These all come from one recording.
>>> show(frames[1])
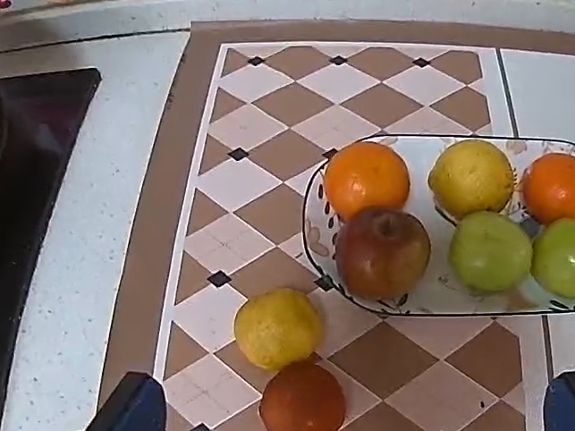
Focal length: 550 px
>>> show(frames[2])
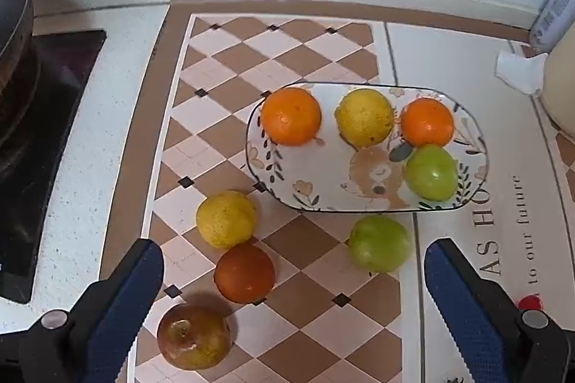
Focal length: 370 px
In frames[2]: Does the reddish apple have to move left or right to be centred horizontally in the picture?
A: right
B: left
A: right

